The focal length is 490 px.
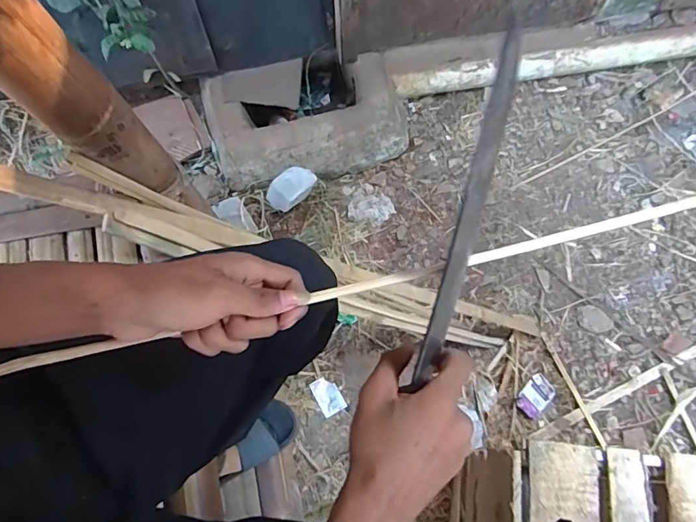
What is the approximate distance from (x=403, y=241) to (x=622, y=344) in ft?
1.985

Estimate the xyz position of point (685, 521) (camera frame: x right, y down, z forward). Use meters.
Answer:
(0.498, 0.384, 0.743)

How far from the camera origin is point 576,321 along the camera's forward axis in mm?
1269

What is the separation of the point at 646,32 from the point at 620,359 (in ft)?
3.356

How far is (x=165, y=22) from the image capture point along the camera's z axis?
1.215m

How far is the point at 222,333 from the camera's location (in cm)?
33.1

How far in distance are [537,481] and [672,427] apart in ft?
2.059

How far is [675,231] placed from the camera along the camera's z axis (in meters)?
1.370

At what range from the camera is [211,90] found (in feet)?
4.715

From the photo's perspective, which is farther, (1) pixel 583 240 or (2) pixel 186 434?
(1) pixel 583 240

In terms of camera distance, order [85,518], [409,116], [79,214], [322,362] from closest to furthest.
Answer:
[85,518] → [79,214] → [322,362] → [409,116]

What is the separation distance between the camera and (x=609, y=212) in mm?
1393

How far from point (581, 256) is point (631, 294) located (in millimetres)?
152

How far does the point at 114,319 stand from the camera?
1.011 ft

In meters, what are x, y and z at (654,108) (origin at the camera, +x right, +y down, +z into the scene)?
(0.917, -0.457, 1.506)

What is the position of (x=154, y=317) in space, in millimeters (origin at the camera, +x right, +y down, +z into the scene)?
(-122, 35, 304)

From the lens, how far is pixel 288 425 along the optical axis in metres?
0.908

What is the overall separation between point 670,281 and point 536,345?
1.363 feet

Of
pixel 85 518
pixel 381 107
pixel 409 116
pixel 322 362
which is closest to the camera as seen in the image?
pixel 85 518

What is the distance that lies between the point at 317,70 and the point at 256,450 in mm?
1186

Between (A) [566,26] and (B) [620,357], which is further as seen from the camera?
(A) [566,26]

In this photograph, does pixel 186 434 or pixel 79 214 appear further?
pixel 79 214

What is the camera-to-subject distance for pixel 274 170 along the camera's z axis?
4.424 ft
